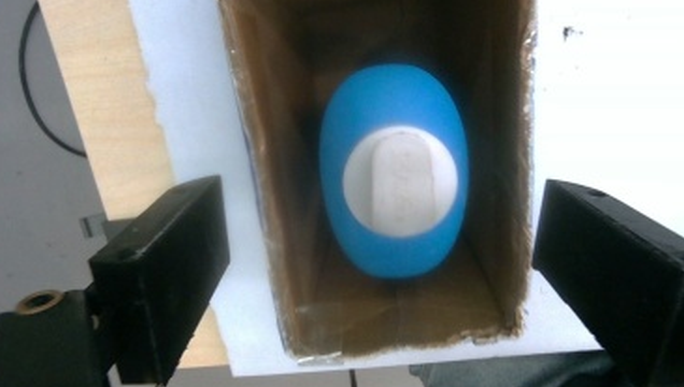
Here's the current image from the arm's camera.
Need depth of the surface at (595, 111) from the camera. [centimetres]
28.7
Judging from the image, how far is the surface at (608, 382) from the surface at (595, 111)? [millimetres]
300
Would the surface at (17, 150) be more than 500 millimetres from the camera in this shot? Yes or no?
Yes
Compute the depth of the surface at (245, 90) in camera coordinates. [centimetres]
14.2
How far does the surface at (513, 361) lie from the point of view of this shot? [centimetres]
44.5
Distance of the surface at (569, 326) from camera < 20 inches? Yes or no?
Yes
